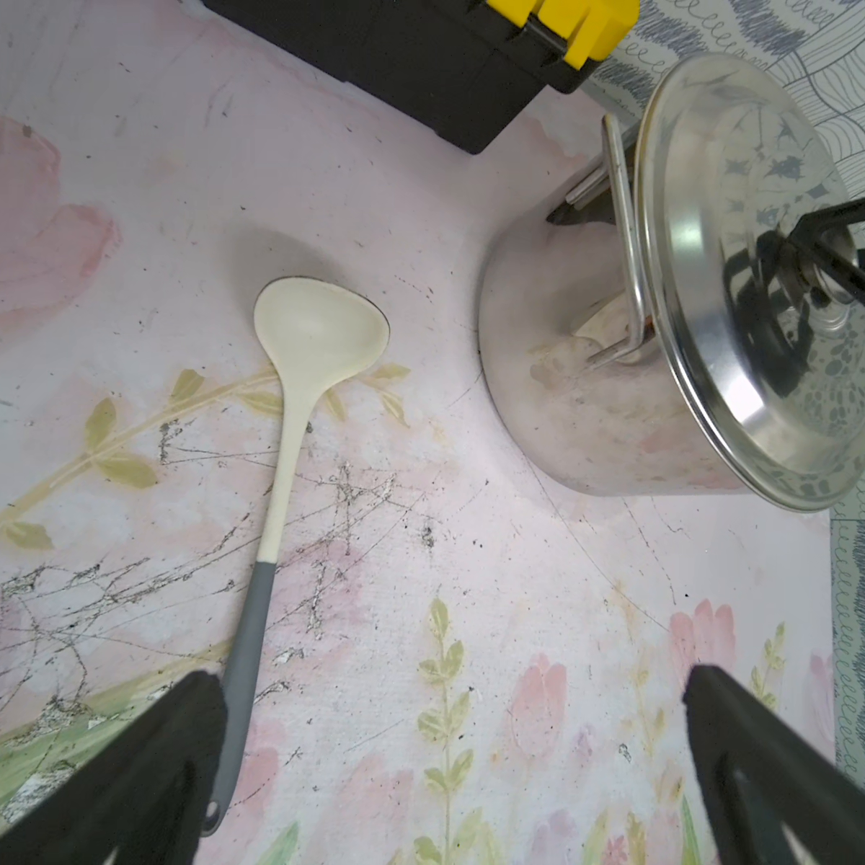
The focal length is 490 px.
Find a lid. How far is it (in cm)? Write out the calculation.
Location: (773, 347)
Edges: (698, 56), (815, 509)
Apparent size = √((815 - 698)² + (509 - 56)²) = 468 px
Real size ≈ 25.3 cm
Depth = focal length × real size / apparent size = 490 × 25.3 / 468 = 26.5 cm
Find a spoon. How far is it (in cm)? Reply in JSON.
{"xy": [321, 329], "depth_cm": 30.2}
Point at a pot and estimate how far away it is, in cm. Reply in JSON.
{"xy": [724, 398], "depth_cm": 24.3}
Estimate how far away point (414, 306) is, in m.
0.36
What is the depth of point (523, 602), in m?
0.38
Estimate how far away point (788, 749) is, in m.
0.07
